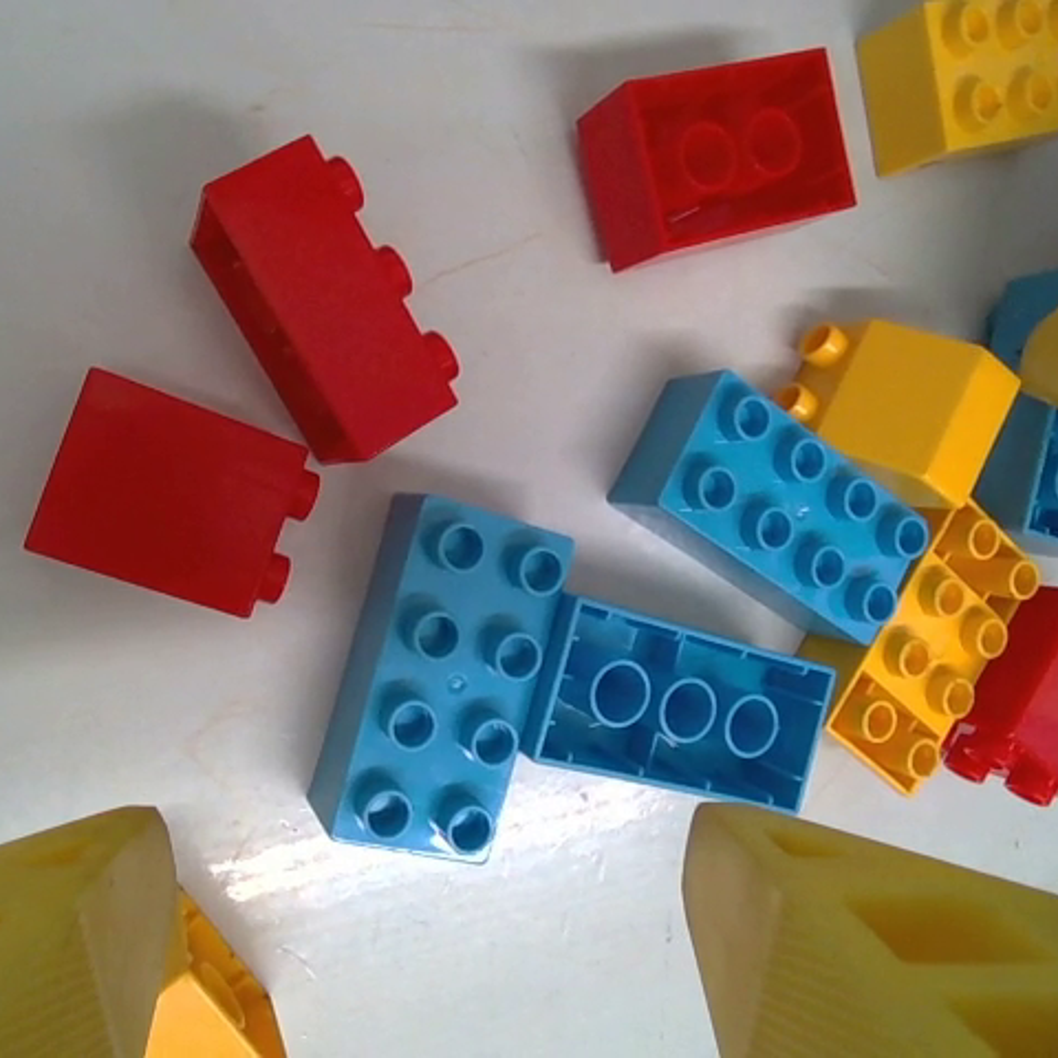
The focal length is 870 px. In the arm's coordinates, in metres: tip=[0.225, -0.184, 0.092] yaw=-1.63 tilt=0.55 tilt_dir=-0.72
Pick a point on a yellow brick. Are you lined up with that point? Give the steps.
Yellow brick: pixel (964, 76)
Spot straight below the gripper: (286, 702)
Offset right in the picture ≈ 0.147 m
Offset up in the picture ≈ 0.129 m
Picture right, in the arm's axes = (cos(yaw), sin(yaw)) = (cos(-1.63), sin(-1.63)) = (-0.059, -0.998)
Picture up, in the arm's axes = (-sin(yaw), cos(yaw)) = (0.998, -0.059)
Move = offset right × picture right + offset up × picture up = 0.147 × (-0.059, -0.998) + 0.129 × (0.998, -0.059) = (0.120, -0.154) m
Target = tip + move = (0.225, -0.184) + (0.120, -0.154) = (0.345, -0.338) m
Length of the move = √(0.120² + (-0.154)²) = 0.195 m
Lined up (within 0.02 m)? 0.195 ≥ 0.02, so no
